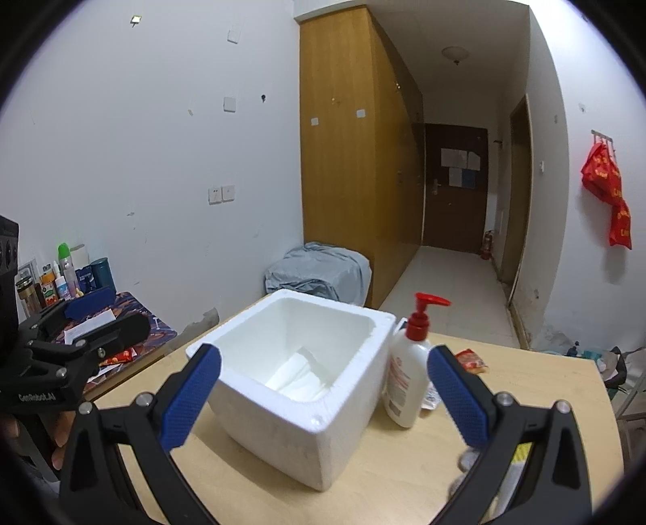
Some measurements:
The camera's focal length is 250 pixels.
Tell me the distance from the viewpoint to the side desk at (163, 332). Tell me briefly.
0.51 metres, roughly.
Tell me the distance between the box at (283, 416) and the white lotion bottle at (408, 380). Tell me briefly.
Estimated: 0.17 metres.
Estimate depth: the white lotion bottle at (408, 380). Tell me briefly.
Somewhere near 0.26 metres.
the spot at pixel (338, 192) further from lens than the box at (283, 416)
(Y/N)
Y
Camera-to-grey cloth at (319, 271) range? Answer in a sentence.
It's roughly 1.52 metres from the lens.
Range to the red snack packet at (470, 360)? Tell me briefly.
Around 0.37 metres.
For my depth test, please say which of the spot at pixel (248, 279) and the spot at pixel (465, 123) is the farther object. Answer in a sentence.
The more distant is the spot at pixel (465, 123).
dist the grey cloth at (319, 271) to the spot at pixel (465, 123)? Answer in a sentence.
That's roughly 3.49 metres.
